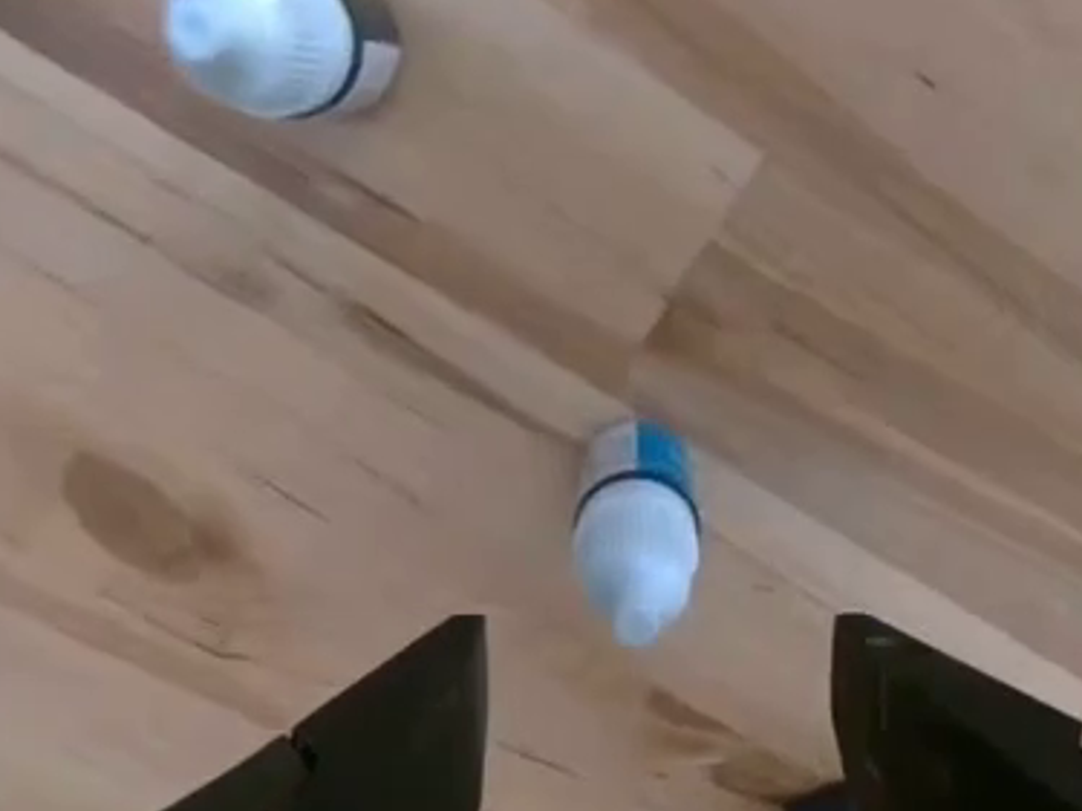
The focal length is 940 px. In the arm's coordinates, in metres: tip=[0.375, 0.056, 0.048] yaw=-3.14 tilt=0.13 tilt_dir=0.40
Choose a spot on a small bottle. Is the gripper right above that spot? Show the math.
Small bottle: at (639, 515)
Where the gripper would land: (673, 599)
Error right in the picture ≈ -0.005 m
Error up in the picture ≈ 0.007 m
Picture right, in the arm's axes = (cos(yaw), sin(yaw)) = (cos(-3.14), sin(-3.14)) = (-1.000, -0.002)
Picture up, in the arm's axes = (-sin(yaw), cos(yaw)) = (0.002, -1.000)
Move = error right × picture right + error up × picture up = -0.005 × (-1.000, -0.002) + 0.007 × (0.002, -1.000) = (0.005, -0.007) m
Goal = tip + move = (0.375, 0.056) + (0.005, -0.007) = (0.380, 0.049) m
Length of the move = √(0.005² + (-0.007)²) = 0.009 m
Lined up (within 0.02 m)? 0.009 < 0.02, so yes
